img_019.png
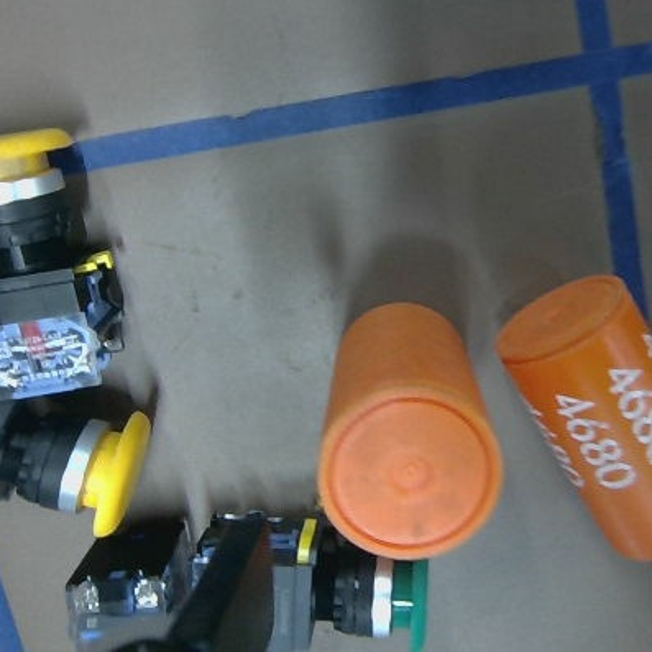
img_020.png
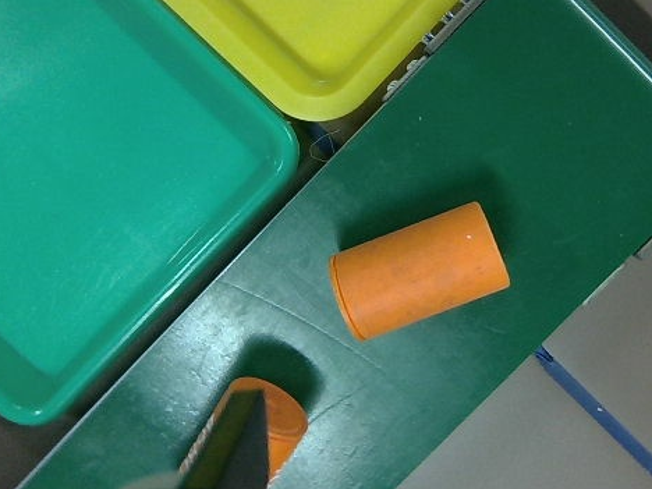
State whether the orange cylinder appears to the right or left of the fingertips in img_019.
right
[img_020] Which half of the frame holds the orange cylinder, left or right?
right
